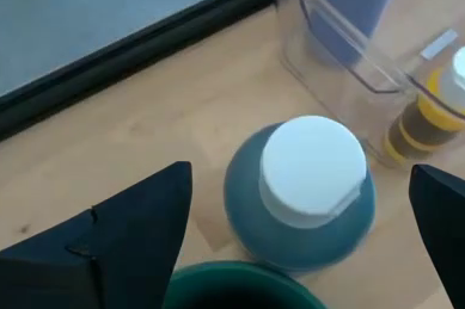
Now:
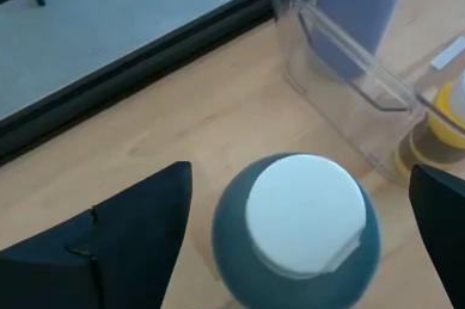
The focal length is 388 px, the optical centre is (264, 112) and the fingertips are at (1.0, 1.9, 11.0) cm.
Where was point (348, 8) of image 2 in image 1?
out of view
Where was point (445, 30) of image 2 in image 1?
[435, 22]
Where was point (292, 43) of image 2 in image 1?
[290, 29]
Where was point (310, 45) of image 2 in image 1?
[310, 30]
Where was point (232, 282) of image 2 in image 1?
[243, 234]
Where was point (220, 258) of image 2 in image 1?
[232, 213]
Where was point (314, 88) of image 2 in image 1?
[310, 72]
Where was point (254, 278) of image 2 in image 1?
[263, 228]
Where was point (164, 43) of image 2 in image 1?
[160, 28]
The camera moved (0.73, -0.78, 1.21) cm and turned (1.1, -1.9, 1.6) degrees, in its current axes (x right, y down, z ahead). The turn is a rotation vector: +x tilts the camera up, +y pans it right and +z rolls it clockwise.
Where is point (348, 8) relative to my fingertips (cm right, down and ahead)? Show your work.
Same point in image 1: out of view, so can't triangulate
Depth by eye ≈ 22.7 cm
Right of the camera = (x − centre x) × depth / focal length = (348 − 264) × 22.7 / 388 = 4.9 cm
Down from the camera = (y − centre y) × depth / focal length = (8 − 112) × 22.7 / 388 = -6.1 cm
From the fingertips = (right, down, depth) − fingertips = (4.9, -6.1, 22.7) − (1.0, 1.9, 11.0) = (3.9, -8.0, 11.7) cm
Would closing now pinch that exact spot? no
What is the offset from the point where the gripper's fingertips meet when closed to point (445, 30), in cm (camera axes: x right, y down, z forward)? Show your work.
Same point in image 1: (435, 22)
Lens distortion: small
With the camera's turn undone = (435, 22) rotated by (-1.1, 1.9, -1.6) degrees = (447, 24)
Disparity in y = 24 − 30 = -6 px, too small to triangulate
Depth by eye ≈ 31.5 cm
Right of the camera = (x − centre x) × depth / focal length = (445 − 264) × 31.5 / 388 = 14.7 cm
Down from the camera = (y − centre y) × depth / focal length = (30 − 112) × 31.5 / 388 = -6.7 cm
From the fingertips = (right, down, depth) − fingertips = (14.7, -6.7, 31.5) − (1.0, 1.9, 11.0) = (13.7, -8.6, 20.5) cm
Would closing now pinch that exact spot? no
